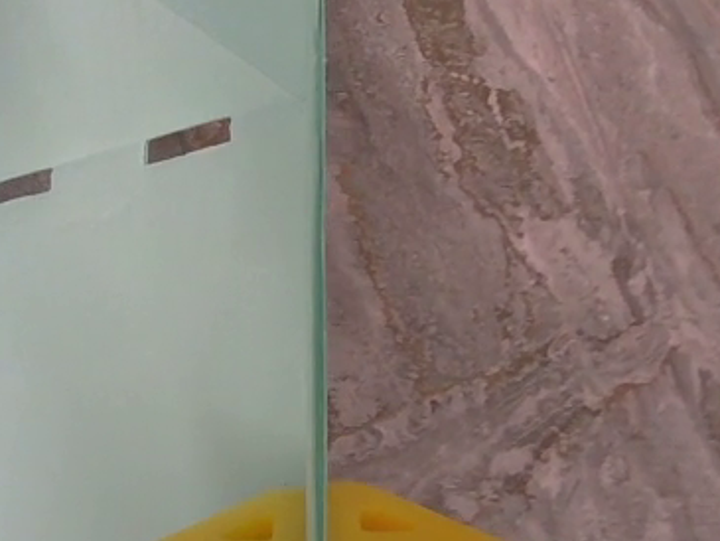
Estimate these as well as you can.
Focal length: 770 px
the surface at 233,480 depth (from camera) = 4.6 inches.
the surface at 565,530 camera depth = 9.9 inches.
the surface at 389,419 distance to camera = 8.9 inches.
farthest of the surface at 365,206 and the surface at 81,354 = The surface at 365,206.
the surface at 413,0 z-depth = 10.3 inches.
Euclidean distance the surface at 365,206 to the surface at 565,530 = 4.7 inches.
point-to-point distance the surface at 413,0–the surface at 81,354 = 7.0 inches.
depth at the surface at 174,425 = 4.9 inches.
